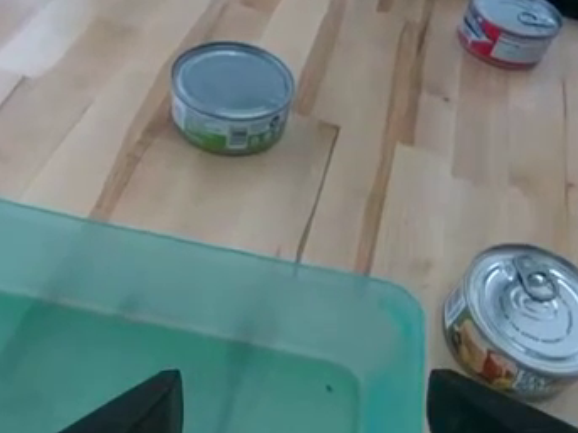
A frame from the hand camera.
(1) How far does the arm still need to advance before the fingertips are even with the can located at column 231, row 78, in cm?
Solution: 30.7
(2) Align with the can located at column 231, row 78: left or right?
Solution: left
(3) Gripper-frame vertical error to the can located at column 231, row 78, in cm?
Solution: 6.8 up
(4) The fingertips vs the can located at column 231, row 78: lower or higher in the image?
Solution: lower
